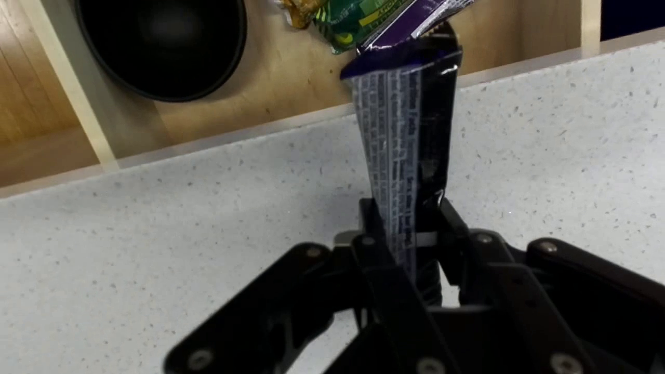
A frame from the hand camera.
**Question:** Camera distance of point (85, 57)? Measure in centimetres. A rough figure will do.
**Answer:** 28

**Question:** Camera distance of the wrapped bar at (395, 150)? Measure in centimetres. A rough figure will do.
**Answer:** 14

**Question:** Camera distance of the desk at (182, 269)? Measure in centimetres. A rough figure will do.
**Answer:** 25

